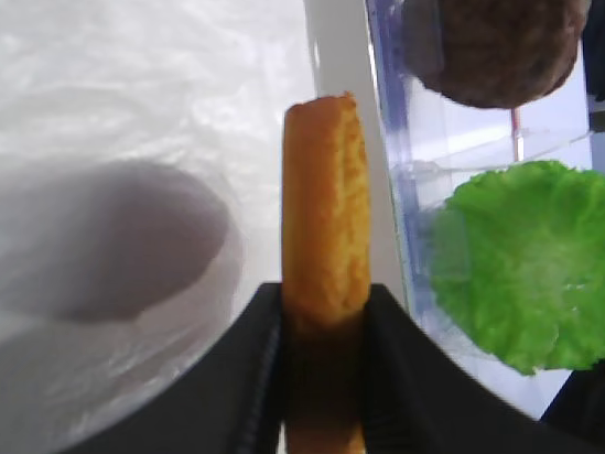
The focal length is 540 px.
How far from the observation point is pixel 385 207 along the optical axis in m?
0.25

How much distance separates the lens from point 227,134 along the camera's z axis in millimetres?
212

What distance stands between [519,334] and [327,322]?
8.75 inches

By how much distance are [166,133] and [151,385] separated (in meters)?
0.09

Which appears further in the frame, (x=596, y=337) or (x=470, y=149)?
(x=470, y=149)

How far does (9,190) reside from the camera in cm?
15.8

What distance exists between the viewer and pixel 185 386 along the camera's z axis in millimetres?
78

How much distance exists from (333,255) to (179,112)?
4.59 inches

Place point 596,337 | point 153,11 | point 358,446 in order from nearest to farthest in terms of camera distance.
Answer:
point 358,446 < point 153,11 < point 596,337

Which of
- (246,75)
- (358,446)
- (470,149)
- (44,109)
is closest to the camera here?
(358,446)

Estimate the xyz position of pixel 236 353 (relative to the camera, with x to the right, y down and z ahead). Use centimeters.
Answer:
(-1.0, 2.0, 8.7)

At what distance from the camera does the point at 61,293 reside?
169mm

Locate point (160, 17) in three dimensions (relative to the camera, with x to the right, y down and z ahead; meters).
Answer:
(-0.050, -0.074, 0.189)

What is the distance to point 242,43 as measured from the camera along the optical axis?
21.5cm

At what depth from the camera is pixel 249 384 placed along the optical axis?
0.08 m

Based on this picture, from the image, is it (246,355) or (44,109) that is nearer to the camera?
(246,355)

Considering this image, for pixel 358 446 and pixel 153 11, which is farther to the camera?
pixel 153 11

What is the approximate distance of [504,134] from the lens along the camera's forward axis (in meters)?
0.40

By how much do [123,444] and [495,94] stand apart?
245mm

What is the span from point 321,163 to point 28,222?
0.10 meters

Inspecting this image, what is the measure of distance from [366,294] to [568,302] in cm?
22.2

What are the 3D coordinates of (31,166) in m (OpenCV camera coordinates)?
(-0.079, -0.018, 0.161)

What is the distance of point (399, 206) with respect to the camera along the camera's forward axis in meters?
0.30
